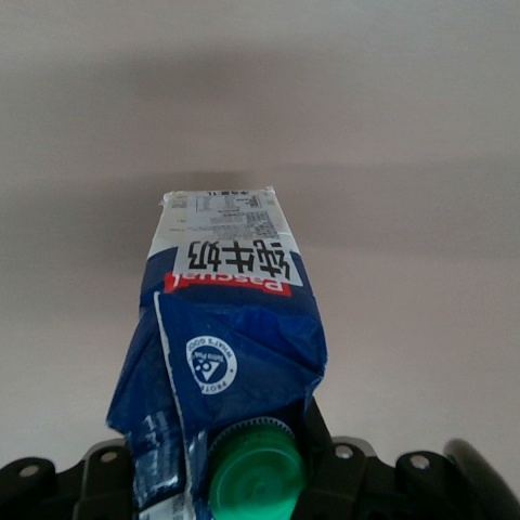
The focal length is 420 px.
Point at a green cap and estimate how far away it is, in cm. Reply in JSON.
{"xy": [257, 477], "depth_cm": 11.4}
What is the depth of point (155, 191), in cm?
38.0
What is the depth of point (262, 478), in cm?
11.4
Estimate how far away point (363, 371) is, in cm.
46.9
